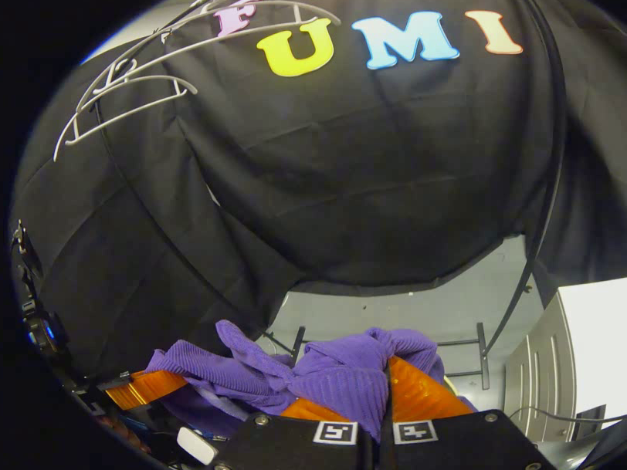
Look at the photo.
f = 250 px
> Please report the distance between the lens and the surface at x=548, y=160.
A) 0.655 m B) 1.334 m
A
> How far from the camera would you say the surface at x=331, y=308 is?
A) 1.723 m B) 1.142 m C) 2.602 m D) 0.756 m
B
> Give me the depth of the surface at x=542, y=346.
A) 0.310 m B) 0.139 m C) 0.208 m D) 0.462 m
A
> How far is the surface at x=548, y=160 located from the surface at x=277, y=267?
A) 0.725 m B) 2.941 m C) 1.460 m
C
